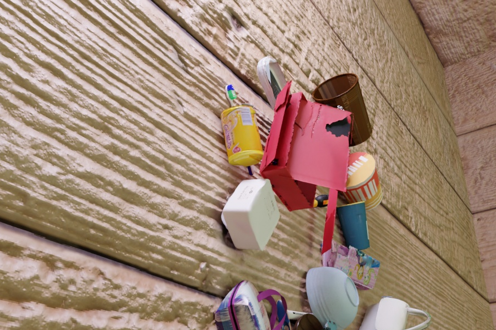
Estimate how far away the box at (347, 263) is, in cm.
126.1
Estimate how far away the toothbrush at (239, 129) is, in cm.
101.0
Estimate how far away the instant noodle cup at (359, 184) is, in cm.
137.7
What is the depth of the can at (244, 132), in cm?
96.0
